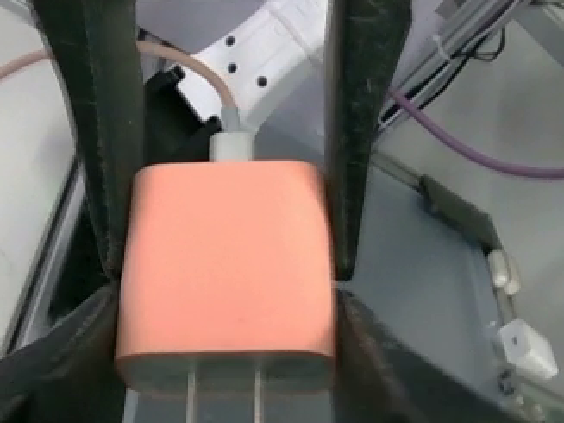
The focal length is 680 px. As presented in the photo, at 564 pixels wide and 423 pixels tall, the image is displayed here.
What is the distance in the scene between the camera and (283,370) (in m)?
0.126

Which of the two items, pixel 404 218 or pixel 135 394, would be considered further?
pixel 404 218

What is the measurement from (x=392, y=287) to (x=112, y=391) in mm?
646

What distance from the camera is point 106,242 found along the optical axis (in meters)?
0.139

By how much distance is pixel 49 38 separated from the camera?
0.122m

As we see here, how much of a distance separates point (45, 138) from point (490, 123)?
0.579 meters

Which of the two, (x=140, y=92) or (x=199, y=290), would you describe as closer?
(x=199, y=290)

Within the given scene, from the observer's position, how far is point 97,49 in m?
0.127

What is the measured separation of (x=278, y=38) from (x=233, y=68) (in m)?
0.035

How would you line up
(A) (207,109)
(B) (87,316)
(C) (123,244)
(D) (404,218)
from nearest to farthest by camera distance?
(B) (87,316) → (C) (123,244) → (A) (207,109) → (D) (404,218)

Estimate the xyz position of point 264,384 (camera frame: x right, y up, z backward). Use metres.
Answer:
(-0.003, -0.034, -0.132)

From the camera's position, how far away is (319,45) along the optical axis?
440 millimetres

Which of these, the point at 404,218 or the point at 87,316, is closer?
the point at 87,316

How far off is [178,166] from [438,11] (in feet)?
2.168

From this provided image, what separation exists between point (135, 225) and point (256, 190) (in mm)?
25

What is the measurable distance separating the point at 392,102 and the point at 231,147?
66.2 cm

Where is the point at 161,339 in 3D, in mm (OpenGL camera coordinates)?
(-22, -23, -121)

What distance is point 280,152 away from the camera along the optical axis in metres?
0.771

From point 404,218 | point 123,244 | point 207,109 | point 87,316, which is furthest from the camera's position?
point 404,218

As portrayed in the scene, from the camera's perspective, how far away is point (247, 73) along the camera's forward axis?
0.444 m

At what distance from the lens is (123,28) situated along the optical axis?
142 millimetres

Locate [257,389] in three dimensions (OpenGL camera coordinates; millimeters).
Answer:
(-5, -35, -132)

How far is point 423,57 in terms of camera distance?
75.7cm
